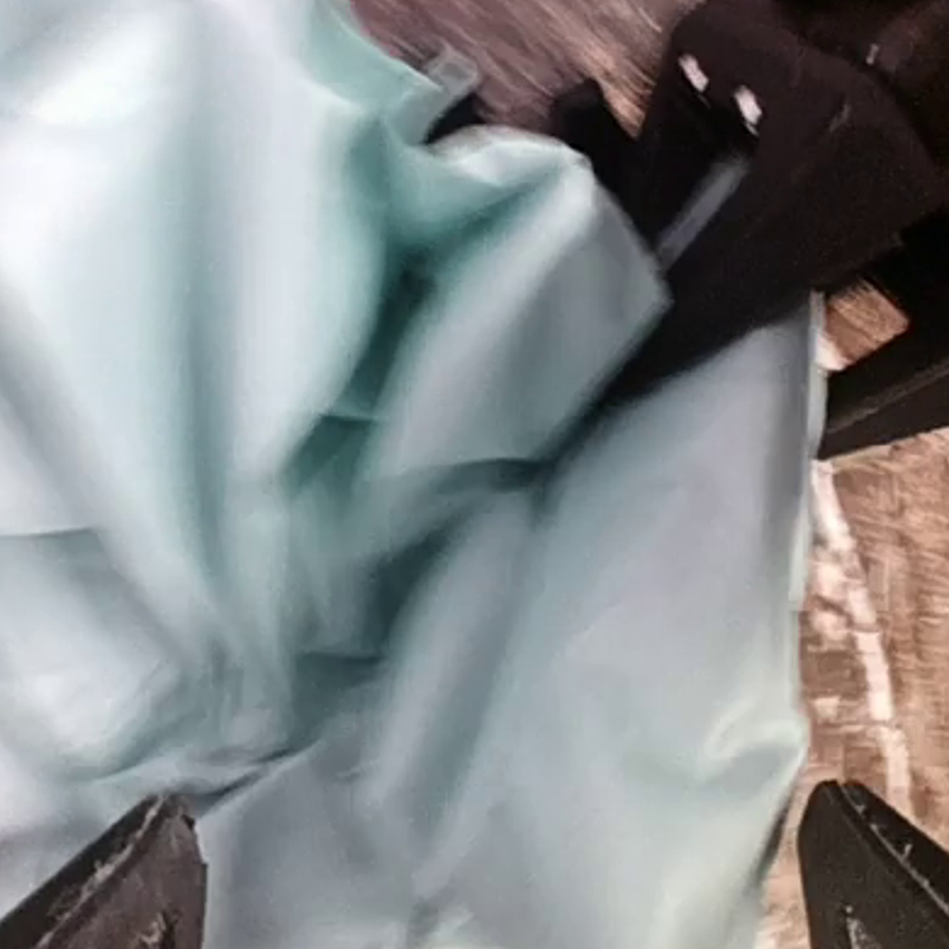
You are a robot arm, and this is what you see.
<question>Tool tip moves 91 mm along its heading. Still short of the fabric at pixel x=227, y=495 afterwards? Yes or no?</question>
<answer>No.</answer>
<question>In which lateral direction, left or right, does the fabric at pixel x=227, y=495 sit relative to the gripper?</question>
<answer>Left.</answer>
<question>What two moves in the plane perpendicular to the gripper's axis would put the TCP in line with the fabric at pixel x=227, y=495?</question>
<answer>42 mm to the left, 25 mm up.</answer>
